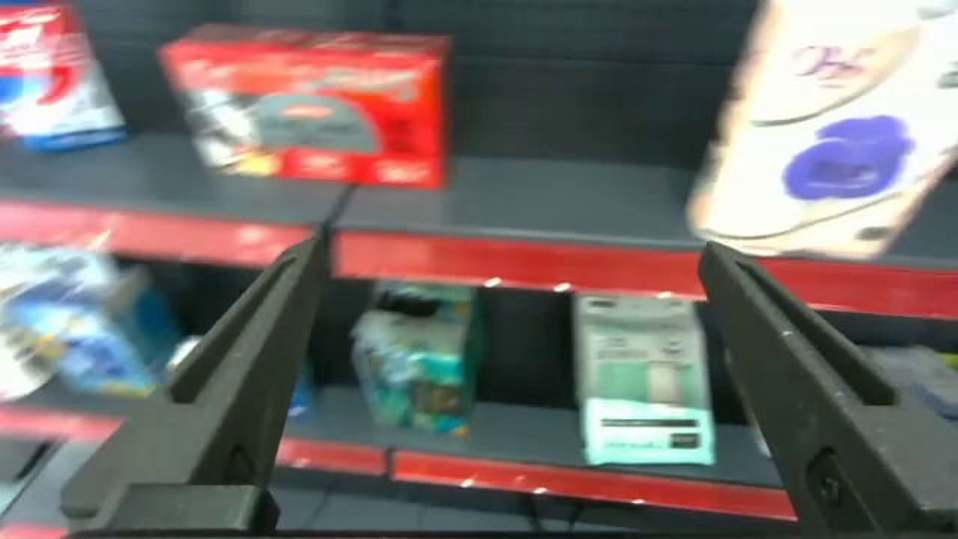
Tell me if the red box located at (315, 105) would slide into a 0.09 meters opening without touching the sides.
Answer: Nope.
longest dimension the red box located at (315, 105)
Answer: Roughly 0.234 meters.
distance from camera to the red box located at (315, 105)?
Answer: Roughly 0.429 meters.
